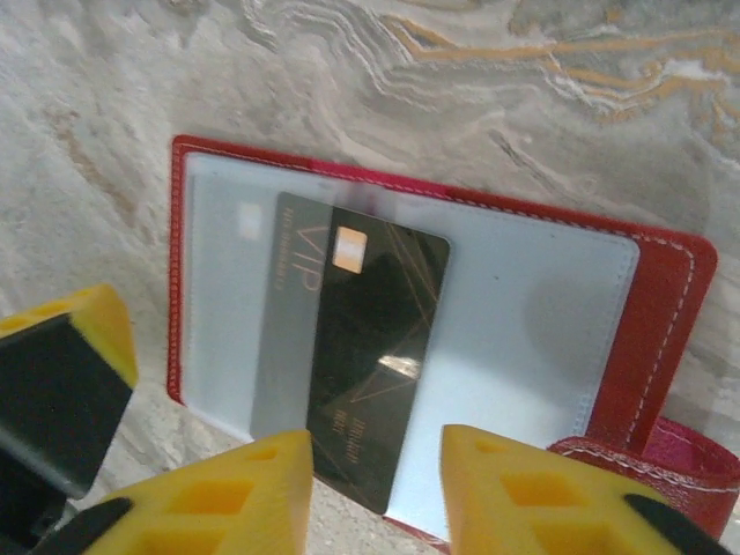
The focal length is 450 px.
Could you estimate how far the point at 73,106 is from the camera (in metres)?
0.19

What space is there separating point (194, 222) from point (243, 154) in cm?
3.4

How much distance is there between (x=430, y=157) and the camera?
0.384 ft

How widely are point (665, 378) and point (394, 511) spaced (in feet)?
0.27

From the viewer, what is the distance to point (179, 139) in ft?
0.53

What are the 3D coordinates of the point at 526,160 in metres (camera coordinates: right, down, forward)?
(0.036, -0.028, 0.106)

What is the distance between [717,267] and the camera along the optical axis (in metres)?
0.09

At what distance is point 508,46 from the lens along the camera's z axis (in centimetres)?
10.3

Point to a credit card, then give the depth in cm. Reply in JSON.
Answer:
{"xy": [359, 335], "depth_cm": 13.1}

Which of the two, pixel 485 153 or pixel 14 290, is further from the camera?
pixel 14 290

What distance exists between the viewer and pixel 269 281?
0.15 meters

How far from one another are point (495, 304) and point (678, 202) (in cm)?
4.4

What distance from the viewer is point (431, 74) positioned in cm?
11.3

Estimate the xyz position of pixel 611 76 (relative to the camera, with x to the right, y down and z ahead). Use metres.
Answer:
(0.051, -0.042, 0.094)

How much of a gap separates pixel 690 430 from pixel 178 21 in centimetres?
18.9

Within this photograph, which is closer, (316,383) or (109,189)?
(316,383)

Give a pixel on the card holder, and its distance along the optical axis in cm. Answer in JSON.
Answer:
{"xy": [666, 313], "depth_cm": 9.6}

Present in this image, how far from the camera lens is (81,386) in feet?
0.46

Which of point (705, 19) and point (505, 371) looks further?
point (505, 371)
